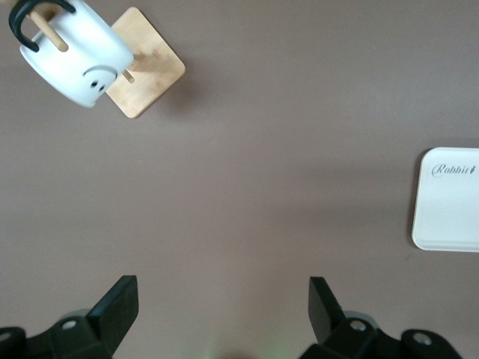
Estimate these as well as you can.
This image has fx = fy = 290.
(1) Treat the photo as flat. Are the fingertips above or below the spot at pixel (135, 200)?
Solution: below
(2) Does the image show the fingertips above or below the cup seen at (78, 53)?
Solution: below
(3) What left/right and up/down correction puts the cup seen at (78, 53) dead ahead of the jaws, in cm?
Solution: left: 16.1, up: 18.5
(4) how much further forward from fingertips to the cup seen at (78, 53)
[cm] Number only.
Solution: 15.4
